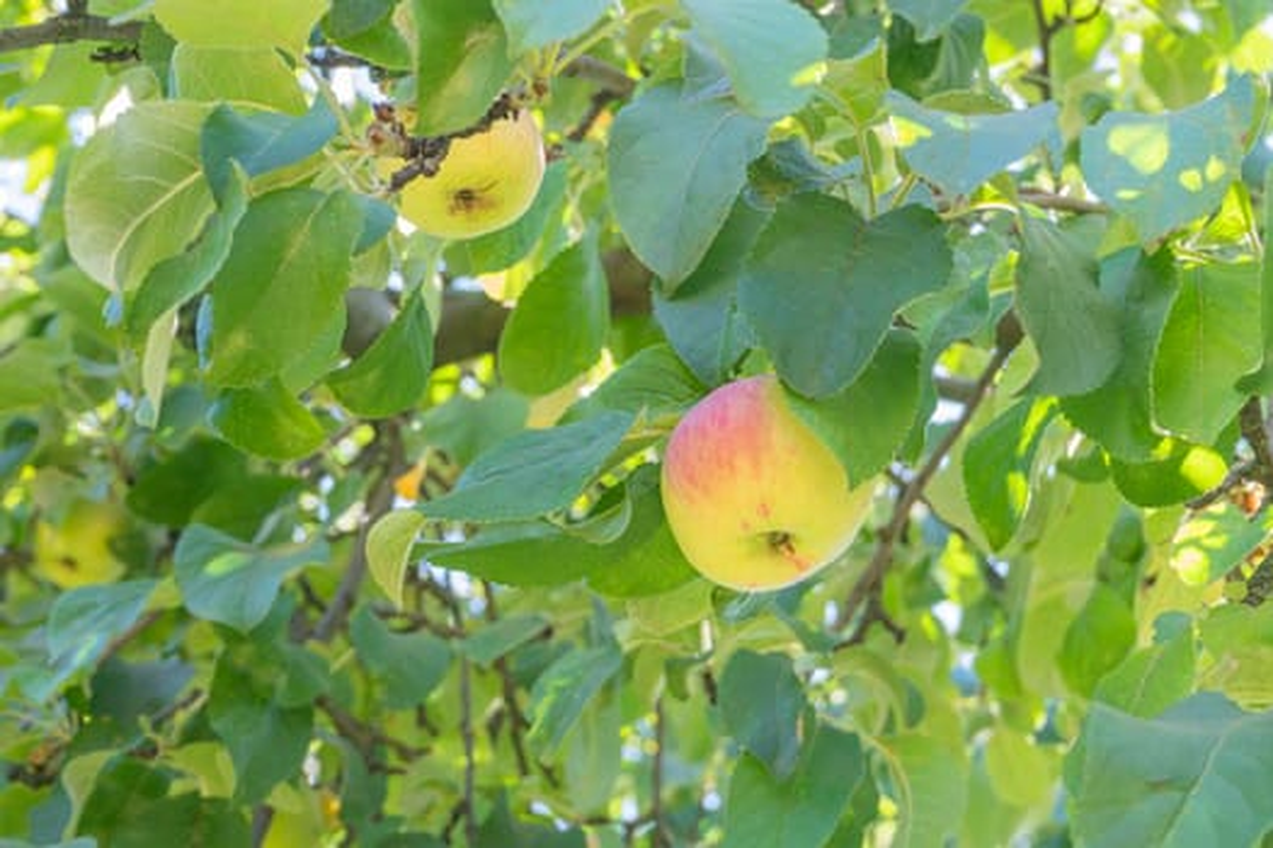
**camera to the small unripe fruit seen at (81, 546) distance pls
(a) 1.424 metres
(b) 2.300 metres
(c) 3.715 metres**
a

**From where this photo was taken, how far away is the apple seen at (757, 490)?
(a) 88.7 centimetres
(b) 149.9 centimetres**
a

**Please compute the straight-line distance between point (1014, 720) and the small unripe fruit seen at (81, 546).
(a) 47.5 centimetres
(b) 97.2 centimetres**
a

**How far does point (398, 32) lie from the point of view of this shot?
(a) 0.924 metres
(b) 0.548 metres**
a

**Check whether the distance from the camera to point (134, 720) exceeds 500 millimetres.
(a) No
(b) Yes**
b

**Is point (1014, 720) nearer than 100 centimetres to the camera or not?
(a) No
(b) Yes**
a

